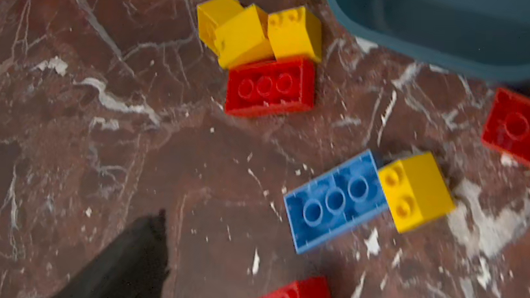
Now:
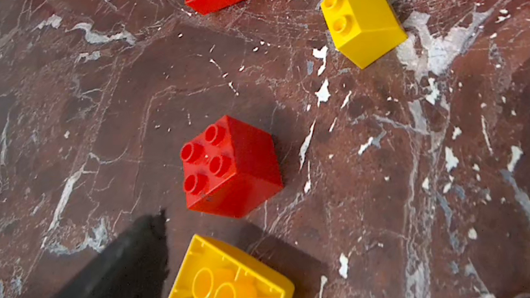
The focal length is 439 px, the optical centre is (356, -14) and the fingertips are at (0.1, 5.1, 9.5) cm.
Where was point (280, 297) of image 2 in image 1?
out of view
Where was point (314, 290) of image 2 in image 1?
out of view
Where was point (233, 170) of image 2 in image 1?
out of view
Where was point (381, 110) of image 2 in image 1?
[433, 280]
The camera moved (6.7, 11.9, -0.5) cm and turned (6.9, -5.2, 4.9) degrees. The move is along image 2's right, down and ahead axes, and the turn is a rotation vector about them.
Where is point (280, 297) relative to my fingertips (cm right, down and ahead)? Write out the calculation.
Same point in image 1: out of view, so can't triangulate
Depth: about 19.1 cm
Right of the camera: about -3.3 cm
Down from the camera: about 12.6 cm
Offset = (right, down, depth) - fingertips = (-3.3, 12.6, 19.1) - (0.1, 5.1, 9.5) = (-3.4, 7.5, 9.6) cm
Between the fingers? no
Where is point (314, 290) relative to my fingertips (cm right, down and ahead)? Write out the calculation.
Same point in image 1: out of view, so can't triangulate
Depth: about 20.5 cm
Right of the camera: about -1.9 cm
Down from the camera: about 13.3 cm
Offset = (right, down, depth) - fingertips = (-1.9, 13.3, 20.5) - (0.1, 5.1, 9.5) = (-2.0, 8.2, 11.0) cm
Between the fingers? no
